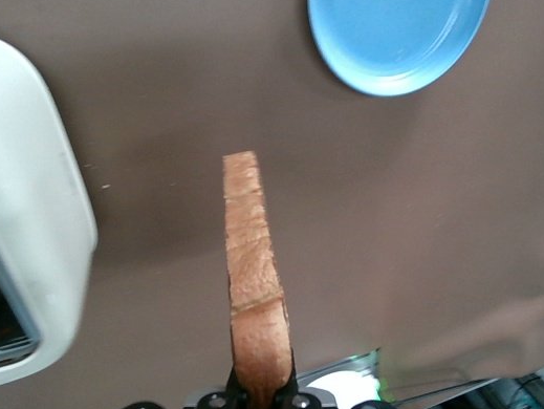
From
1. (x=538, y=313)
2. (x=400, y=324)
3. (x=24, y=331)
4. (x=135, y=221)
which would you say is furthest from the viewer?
(x=538, y=313)

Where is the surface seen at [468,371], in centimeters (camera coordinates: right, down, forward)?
(40.7, 34.7, 80.9)

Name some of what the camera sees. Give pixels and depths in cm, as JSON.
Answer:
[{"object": "slice", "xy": [255, 289], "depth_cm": 13.3}]

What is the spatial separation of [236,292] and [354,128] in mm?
371

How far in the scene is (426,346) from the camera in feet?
2.37

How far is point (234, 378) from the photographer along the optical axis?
13.1 centimetres

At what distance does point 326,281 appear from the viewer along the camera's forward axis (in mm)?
573

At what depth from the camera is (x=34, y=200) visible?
26.9cm

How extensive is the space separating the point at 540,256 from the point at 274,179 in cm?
53.8

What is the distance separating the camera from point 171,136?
1.359 ft

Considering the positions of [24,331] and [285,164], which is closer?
[24,331]

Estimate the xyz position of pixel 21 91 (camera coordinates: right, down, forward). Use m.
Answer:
(-0.179, -0.081, 0.300)

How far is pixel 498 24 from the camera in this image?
457 mm

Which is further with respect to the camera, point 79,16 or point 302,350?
point 302,350

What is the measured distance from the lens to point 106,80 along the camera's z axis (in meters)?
0.37

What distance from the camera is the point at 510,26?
46.3 centimetres

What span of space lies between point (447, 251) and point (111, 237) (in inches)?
18.82

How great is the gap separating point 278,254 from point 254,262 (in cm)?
38.4
